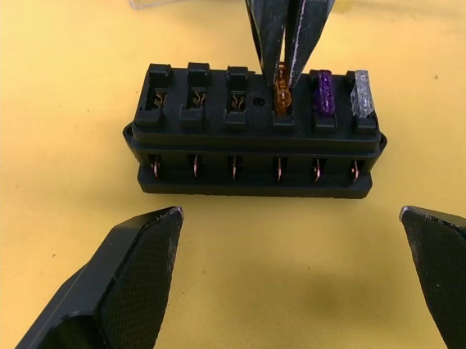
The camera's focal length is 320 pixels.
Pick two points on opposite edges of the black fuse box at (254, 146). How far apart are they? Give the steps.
Actual size ≈ 4.7 cm
Endpoints: (253, 194), (256, 74)
Size in pixels = √((256 − 253)² + (194 − 74)²) = 120 px
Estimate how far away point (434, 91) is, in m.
0.157
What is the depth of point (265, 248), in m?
0.119
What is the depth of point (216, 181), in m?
0.125
